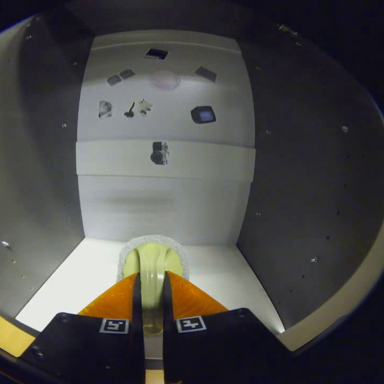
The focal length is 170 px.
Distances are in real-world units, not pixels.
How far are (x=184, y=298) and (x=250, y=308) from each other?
0.623 feet

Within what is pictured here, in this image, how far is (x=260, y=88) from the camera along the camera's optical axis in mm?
270

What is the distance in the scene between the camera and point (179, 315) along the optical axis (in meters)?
0.073

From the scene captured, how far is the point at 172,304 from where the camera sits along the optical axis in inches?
3.35

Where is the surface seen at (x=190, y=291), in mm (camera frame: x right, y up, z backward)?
(4, -81, -105)

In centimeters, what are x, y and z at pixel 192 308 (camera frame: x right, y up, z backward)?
(0.6, -8.0, -8.0)

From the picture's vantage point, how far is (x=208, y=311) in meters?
0.076

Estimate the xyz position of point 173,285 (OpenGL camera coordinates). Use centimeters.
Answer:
(-1.0, -8.2, -11.2)

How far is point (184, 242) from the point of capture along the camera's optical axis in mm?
375

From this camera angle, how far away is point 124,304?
0.078m

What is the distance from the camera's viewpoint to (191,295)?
9.8cm

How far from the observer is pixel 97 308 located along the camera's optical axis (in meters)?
0.067

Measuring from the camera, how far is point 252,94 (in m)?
0.310

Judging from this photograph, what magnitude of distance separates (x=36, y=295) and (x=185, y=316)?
0.259 meters
